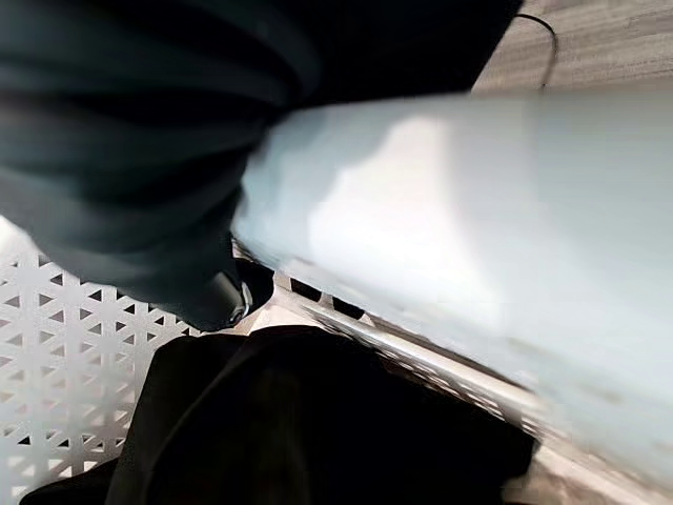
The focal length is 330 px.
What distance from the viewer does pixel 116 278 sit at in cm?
6.3

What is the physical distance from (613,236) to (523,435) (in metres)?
0.129

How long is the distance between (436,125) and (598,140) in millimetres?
18

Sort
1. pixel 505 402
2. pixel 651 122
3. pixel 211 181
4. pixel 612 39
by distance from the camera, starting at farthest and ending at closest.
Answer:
1. pixel 612 39
2. pixel 505 402
3. pixel 211 181
4. pixel 651 122

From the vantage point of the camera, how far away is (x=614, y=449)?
67 mm

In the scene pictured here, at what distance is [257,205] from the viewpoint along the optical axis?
0.215ft

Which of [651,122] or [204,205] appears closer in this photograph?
[651,122]

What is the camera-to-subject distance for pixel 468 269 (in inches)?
1.72

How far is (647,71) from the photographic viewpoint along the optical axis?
0.512 meters

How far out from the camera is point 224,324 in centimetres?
9.4

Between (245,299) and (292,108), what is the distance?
53 mm

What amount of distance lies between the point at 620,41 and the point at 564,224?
799 millimetres

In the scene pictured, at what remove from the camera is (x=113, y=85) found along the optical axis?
41 mm

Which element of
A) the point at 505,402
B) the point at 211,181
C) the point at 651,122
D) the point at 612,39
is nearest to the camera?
the point at 651,122

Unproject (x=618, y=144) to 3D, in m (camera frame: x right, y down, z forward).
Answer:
(0.030, -0.013, 0.034)

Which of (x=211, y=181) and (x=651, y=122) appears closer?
(x=651, y=122)

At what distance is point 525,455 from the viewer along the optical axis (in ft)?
0.431

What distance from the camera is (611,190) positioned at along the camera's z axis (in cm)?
3.4

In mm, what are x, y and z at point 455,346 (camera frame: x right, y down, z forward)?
(25, 14, 62)

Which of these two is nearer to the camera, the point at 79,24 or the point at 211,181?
the point at 79,24

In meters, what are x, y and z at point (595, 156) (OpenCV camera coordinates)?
(0.029, -0.012, 0.035)

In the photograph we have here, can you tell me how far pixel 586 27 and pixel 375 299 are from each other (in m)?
0.833

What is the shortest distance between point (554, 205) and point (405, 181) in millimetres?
18
